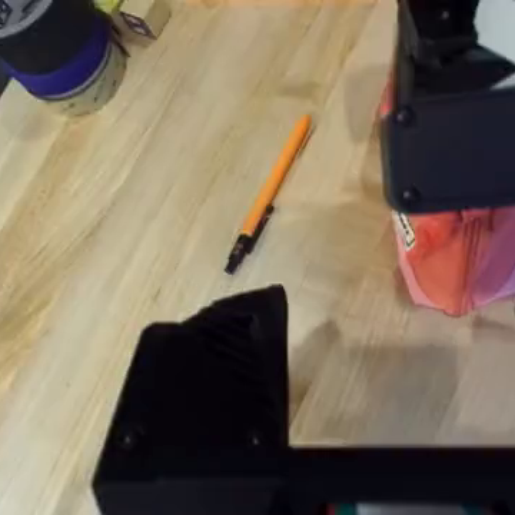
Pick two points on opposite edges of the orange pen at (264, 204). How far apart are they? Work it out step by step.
Real size ≈ 14.3 cm
Edges: (229, 272), (310, 117)
Apparent size = √((310 - 229)² + (272 - 117)²) = 175 px
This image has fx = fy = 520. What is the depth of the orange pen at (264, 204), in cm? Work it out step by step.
Depth = focal length · real size / apparent size = 520 · 14.3 / 175 = 42.5 cm
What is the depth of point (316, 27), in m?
0.456
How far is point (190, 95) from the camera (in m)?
0.468
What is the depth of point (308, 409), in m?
0.376
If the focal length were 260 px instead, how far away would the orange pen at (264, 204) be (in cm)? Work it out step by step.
Depth = focal length · real size / apparent size = 260 · 14.3 / 175 = 21.2 cm
